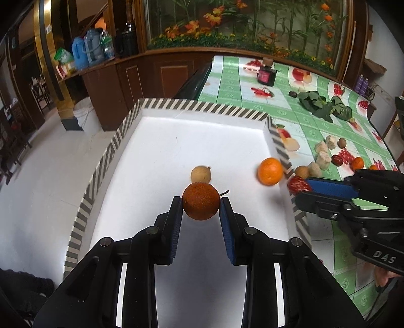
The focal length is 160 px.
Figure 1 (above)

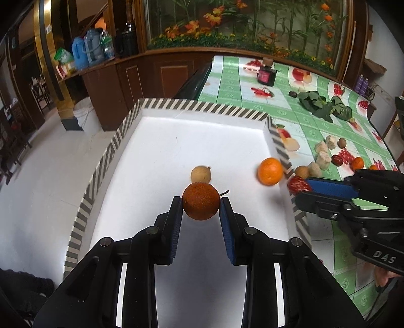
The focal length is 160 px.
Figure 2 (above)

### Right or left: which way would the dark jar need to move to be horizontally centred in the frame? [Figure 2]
left

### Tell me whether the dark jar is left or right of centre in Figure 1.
right

